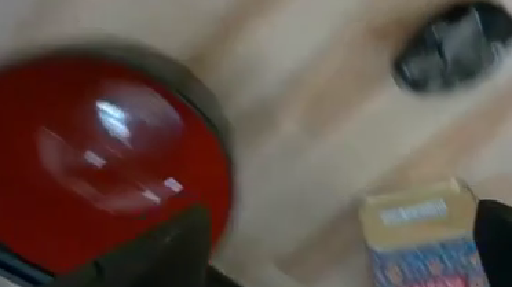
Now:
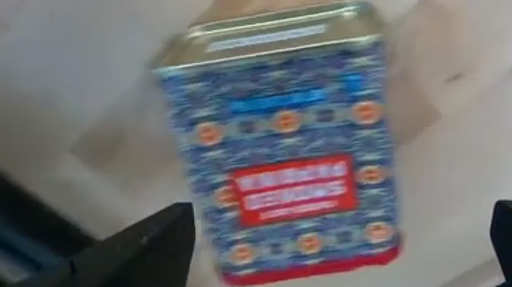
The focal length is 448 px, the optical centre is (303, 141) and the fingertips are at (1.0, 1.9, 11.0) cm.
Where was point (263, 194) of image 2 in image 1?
out of view
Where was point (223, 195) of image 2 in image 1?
out of view
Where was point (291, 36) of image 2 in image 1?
[430, 212]
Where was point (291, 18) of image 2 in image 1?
[423, 192]
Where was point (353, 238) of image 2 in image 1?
out of view
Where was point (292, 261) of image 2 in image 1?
out of view
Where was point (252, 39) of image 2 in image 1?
[407, 213]
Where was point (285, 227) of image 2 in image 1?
out of view
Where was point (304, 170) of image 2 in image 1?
[441, 286]
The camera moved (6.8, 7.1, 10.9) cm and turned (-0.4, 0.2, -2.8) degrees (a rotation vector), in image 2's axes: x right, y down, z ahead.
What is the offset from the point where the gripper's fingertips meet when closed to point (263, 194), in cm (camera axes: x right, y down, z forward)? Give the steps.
In image 1: out of view, so can't triangulate
Depth by eye ≈ 13.1 cm
Right of the camera = (x - centre x) × depth / focal length = (263 - 303) × 13.1 / 448 = -1.2 cm
Down from the camera = (y - centre y) × depth / focal length = (194 - 141) × 13.1 / 448 = 1.5 cm
From the fingertips = (right, down, depth) - fingertips = (-1.2, 1.5, 13.1) - (1.0, 1.9, 11.0) = (-2.2, -0.4, 2.1) cm
Between the fingers? no
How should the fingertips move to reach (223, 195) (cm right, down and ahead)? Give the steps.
In image 1: out of view, so can't triangulate
Depth by eye ≈ 13.1 cm
Right of the camera = (x - centre x) × depth / focal length = (223 - 303) × 13.1 / 448 = -2.3 cm
Down from the camera = (y - centre y) × depth / focal length = (195 - 141) × 13.1 / 448 = 1.6 cm
From the fingertips = (right, down, depth) - fingertips = (-2.3, 1.6, 13.1) - (1.0, 1.9, 11.0) = (-3.3, -0.3, 2.1) cm
Between the fingers? no
